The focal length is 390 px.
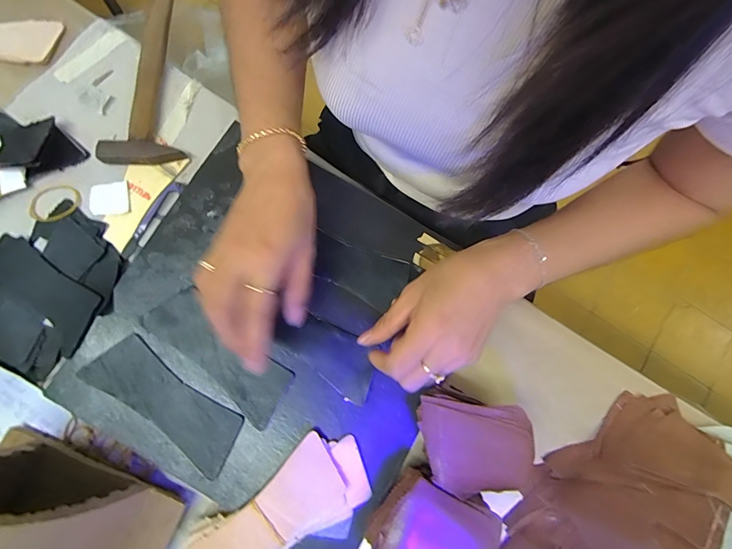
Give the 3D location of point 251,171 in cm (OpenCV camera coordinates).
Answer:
(-8.9, -7.9, 29.8)

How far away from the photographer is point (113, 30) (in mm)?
428

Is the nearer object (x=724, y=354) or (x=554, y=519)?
(x=554, y=519)

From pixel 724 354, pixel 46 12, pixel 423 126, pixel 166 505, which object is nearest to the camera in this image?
pixel 423 126

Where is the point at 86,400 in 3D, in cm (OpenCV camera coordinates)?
(-24.0, 10.8, 33.0)

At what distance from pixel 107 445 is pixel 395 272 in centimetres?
30.3

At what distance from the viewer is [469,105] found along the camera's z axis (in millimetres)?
226

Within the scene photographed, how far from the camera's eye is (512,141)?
213 millimetres

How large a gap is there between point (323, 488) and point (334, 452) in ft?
0.092

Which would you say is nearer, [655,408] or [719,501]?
[719,501]

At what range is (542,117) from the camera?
0.194 meters

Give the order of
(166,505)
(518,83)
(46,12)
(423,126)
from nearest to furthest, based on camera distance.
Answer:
(518,83), (423,126), (166,505), (46,12)

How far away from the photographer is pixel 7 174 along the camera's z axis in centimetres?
37.6

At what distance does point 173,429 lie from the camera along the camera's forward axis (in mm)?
328

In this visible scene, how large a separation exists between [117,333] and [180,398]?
0.269ft

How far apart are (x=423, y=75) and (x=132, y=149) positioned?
0.312 metres

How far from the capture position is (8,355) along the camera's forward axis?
348 millimetres

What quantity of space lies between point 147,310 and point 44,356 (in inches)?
4.19

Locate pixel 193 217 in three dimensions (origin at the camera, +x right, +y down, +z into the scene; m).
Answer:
(-0.165, -0.054, 0.370)

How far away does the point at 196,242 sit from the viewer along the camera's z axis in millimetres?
364

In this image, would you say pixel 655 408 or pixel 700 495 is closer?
pixel 700 495

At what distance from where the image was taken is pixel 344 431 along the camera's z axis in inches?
13.33

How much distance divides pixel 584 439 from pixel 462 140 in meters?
0.312
